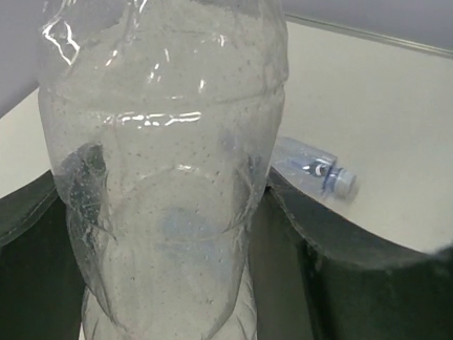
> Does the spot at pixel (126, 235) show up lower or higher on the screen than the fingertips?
lower
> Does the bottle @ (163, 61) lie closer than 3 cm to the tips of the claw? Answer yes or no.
no
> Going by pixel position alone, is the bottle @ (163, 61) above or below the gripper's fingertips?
above
